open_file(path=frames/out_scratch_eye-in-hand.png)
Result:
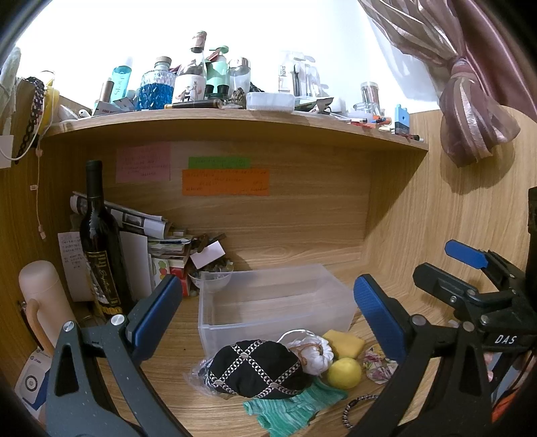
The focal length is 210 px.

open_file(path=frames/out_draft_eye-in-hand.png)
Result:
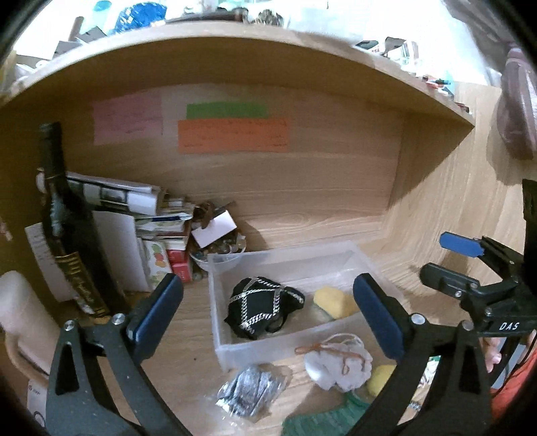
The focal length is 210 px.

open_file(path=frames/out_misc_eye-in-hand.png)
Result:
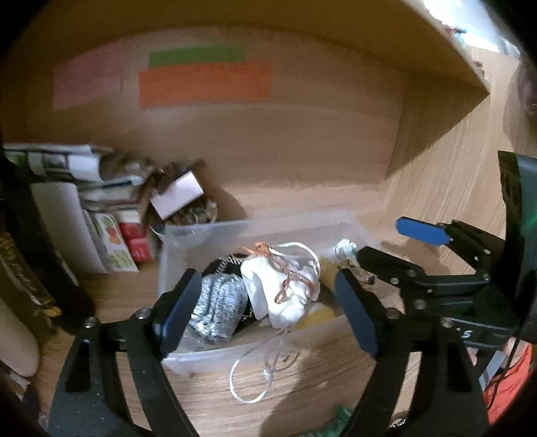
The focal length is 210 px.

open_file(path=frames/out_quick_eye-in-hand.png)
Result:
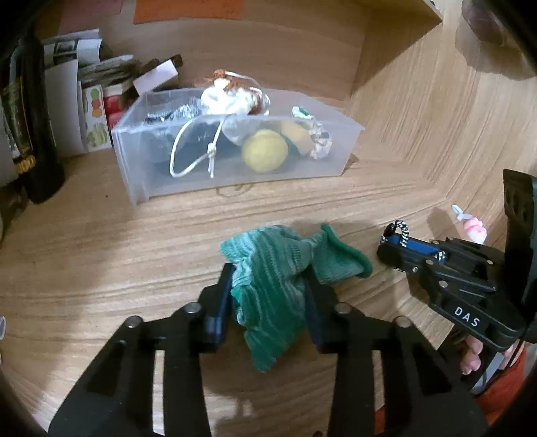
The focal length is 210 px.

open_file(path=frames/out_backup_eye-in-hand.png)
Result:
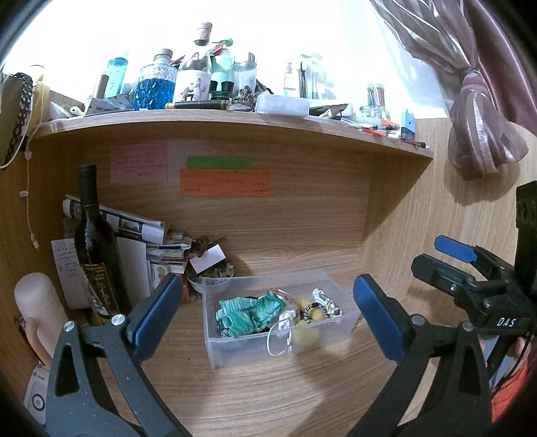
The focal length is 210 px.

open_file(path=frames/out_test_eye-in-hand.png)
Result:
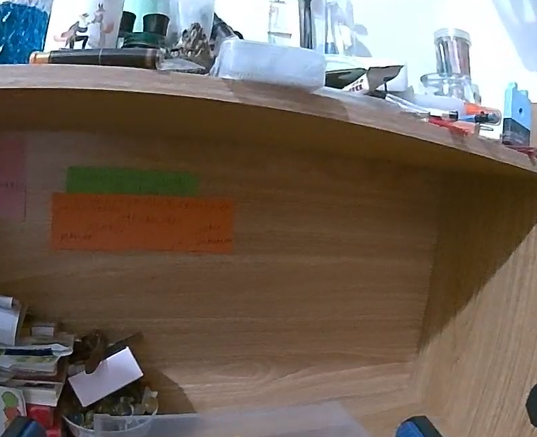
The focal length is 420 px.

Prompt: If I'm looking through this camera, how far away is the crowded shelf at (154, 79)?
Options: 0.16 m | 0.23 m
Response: 0.23 m

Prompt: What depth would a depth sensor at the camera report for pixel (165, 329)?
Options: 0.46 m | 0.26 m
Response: 0.46 m

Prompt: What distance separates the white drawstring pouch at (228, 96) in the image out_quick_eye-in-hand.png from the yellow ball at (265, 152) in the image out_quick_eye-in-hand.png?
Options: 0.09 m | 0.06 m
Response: 0.06 m

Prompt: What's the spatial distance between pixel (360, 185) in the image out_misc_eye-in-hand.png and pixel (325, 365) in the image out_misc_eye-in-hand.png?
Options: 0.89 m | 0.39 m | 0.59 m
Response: 0.39 m

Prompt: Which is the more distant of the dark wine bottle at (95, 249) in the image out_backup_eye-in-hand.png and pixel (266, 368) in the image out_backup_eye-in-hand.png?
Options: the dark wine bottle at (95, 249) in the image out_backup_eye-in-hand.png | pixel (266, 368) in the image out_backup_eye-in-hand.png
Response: pixel (266, 368) in the image out_backup_eye-in-hand.png

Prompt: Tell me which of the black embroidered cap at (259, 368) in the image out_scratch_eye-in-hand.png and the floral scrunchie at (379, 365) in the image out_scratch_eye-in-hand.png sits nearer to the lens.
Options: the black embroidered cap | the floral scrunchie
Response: the black embroidered cap

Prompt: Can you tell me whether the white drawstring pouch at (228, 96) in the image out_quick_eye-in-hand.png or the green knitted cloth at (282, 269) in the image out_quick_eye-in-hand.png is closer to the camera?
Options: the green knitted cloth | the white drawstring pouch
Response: the green knitted cloth

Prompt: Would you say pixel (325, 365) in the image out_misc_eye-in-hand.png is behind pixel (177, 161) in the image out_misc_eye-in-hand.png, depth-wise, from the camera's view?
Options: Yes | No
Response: No

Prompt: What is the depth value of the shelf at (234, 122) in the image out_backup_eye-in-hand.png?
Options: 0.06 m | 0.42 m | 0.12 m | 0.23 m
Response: 0.23 m

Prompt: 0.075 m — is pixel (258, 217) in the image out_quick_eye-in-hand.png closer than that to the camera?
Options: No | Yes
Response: No

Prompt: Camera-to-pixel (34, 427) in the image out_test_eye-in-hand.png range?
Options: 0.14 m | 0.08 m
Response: 0.08 m

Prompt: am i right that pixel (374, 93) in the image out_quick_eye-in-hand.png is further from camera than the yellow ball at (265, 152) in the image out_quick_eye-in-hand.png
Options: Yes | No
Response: Yes

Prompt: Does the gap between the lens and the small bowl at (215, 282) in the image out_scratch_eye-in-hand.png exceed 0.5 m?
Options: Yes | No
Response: No

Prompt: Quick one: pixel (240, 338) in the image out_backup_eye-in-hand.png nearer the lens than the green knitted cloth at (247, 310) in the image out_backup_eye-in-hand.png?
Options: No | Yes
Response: Yes

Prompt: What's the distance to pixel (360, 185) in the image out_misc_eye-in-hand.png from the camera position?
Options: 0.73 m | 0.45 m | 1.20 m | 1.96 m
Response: 0.45 m

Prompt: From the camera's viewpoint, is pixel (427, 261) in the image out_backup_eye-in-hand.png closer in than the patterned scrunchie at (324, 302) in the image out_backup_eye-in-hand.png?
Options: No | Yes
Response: Yes

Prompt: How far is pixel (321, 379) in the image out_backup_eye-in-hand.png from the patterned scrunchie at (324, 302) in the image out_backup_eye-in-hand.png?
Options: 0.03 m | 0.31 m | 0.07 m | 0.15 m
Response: 0.15 m

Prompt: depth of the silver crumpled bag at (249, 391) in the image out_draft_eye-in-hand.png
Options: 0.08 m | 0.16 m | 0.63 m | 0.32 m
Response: 0.16 m

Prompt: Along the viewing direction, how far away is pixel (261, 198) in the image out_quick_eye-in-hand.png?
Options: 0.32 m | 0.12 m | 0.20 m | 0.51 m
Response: 0.20 m

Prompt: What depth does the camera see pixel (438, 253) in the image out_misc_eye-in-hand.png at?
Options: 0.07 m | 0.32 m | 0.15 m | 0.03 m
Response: 0.32 m

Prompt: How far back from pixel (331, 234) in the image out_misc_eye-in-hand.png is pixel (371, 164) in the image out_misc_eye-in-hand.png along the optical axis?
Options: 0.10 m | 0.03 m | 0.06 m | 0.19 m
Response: 0.10 m

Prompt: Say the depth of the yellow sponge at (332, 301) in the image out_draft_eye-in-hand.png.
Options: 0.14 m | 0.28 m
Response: 0.28 m

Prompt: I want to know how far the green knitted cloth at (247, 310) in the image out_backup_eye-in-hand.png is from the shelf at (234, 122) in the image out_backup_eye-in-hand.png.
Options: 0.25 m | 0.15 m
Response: 0.25 m

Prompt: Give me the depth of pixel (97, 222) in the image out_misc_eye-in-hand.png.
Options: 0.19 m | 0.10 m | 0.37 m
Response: 0.19 m

